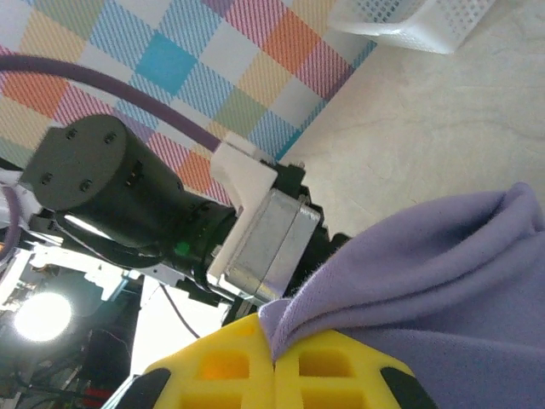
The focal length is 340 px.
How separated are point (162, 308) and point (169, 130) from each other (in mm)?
508

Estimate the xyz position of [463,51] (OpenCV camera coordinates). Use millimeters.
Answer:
(263, -208, 446)

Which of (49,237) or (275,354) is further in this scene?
(49,237)

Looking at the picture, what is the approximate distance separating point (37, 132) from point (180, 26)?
358mm

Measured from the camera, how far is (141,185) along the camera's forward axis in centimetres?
17.4

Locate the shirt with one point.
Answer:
[426,264]

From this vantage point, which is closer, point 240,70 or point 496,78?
point 496,78

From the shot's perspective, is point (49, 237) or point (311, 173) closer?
point (49, 237)

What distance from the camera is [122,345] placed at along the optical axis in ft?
9.915

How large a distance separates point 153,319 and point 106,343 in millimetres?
2543

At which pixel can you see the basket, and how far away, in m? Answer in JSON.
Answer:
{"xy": [409, 20], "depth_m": 0.395}

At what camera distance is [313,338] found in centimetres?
7.5

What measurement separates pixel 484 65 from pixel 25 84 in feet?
2.446

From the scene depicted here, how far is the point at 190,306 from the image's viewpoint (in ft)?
2.586

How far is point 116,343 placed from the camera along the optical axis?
119.28 inches

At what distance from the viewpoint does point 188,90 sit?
2.200 feet

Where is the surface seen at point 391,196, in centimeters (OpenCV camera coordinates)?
(16.2, -1.2, 44.2)

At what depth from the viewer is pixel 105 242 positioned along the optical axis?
0.237 metres

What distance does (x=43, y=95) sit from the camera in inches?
24.71
